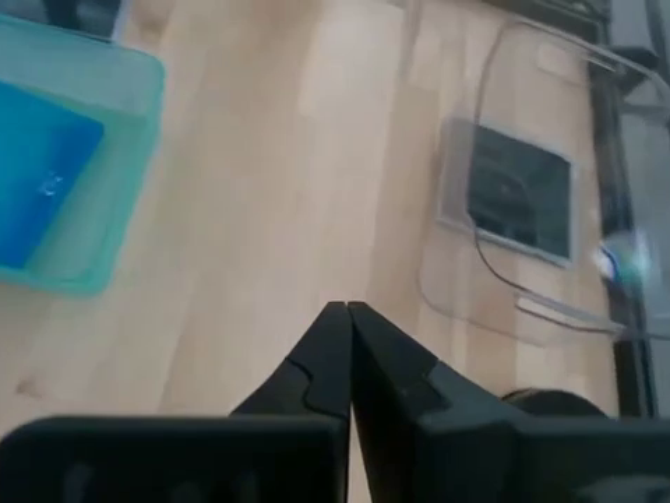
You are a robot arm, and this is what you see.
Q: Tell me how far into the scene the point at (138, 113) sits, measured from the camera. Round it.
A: 15 inches
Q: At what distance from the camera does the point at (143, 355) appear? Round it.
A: 12 inches
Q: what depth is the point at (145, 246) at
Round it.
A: 13 inches
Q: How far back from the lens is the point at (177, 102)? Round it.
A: 16 inches
